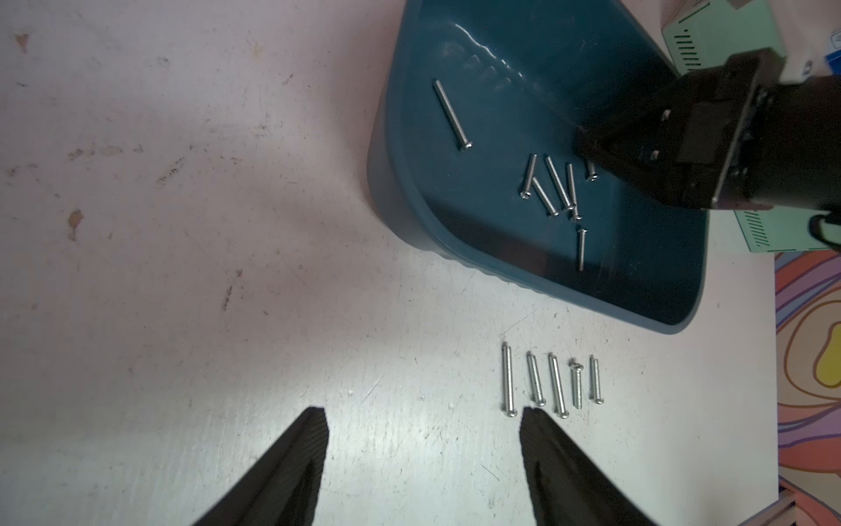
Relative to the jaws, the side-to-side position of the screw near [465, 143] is 29 mm to the right.
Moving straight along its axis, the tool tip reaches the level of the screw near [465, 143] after 136 mm.
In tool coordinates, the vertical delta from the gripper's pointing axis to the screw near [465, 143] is 65 mm up.
